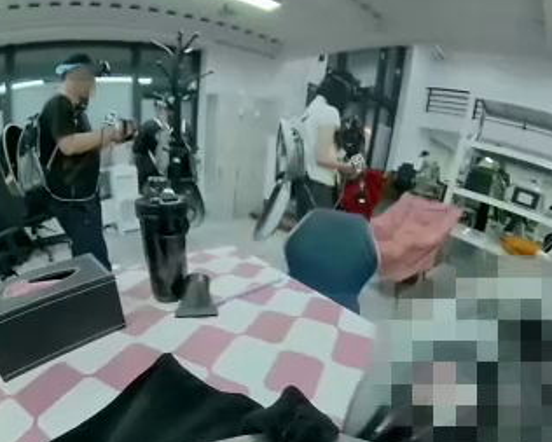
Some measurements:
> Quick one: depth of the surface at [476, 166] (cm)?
~207.5 cm
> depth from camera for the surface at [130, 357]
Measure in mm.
~310 mm
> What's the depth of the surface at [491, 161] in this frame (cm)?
~211.7 cm
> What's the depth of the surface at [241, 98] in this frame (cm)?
~400.6 cm
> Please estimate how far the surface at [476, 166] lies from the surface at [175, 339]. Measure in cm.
~266.0 cm
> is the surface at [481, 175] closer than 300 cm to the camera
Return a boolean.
true
